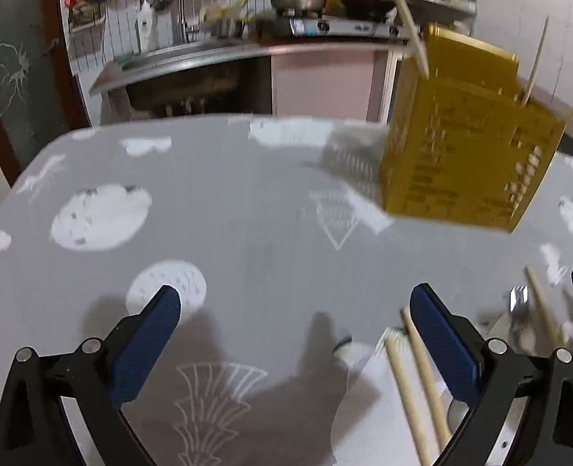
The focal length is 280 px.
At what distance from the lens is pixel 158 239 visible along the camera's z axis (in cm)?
21.8

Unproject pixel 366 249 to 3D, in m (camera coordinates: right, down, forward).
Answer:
(0.062, 0.013, 0.214)

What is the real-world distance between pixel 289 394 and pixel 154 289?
0.385 ft

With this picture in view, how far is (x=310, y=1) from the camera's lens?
864 millimetres

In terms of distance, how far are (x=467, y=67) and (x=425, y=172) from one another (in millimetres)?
120

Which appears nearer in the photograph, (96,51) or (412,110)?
(412,110)

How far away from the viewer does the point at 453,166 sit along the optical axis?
194 millimetres

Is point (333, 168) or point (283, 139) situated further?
point (283, 139)

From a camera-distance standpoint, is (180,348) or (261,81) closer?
(180,348)

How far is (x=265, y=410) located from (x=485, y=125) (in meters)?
0.243

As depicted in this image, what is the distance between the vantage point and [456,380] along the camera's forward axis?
65mm

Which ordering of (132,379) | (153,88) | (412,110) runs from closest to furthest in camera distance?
1. (132,379)
2. (412,110)
3. (153,88)

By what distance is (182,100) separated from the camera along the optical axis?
0.855 m

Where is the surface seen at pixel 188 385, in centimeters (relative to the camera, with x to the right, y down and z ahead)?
(-5.8, 9.2, 14.2)

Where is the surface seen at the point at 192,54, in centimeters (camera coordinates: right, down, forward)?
(-30.9, -56.3, 72.9)

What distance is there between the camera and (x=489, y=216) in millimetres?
218

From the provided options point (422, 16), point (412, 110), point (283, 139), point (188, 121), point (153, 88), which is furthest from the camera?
point (422, 16)

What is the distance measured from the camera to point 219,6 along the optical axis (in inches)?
38.97

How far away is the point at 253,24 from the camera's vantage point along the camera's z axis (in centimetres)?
106.0

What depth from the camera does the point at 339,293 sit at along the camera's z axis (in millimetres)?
188

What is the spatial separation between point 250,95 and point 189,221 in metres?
1.032

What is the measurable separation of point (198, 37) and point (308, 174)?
1223 millimetres

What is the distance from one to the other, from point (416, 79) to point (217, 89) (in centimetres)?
90.6
